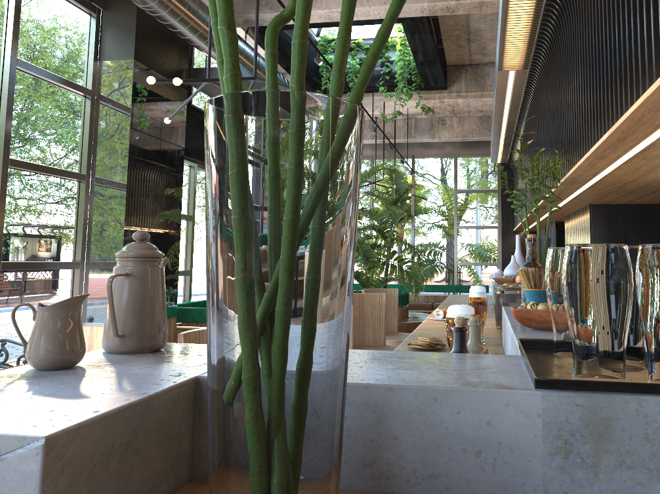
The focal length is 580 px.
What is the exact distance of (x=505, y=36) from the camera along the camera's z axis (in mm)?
2318

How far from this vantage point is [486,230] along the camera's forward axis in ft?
41.8

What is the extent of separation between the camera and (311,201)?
2.15 feet

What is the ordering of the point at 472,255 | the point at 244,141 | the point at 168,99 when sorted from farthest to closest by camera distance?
1. the point at 472,255
2. the point at 168,99
3. the point at 244,141

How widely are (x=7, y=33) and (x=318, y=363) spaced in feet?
16.9

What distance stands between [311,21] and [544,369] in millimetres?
5935

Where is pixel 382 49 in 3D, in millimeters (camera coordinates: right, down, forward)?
(65, -252, 723)

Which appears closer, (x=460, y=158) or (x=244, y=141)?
(x=244, y=141)

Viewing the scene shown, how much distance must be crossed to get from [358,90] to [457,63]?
28.4 ft

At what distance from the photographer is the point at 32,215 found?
5.14 m

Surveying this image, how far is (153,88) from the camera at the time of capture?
600 cm

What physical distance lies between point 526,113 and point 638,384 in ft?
25.1

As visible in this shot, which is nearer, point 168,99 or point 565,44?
point 565,44

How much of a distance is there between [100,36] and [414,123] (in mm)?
7734

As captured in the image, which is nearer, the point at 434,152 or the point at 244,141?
the point at 244,141

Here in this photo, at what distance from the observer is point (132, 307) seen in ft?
3.78

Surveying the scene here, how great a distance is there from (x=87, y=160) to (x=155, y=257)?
497cm

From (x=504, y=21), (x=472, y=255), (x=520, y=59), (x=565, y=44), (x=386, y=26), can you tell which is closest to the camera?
(x=386, y=26)

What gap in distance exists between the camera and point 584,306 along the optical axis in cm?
85

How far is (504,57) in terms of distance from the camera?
2.56m

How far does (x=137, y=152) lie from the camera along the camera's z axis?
19.0 ft

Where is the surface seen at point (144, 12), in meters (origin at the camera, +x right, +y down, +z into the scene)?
(-1.84, -2.33, 5.80)

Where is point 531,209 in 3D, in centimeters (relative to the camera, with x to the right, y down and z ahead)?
(286, -52, 805)
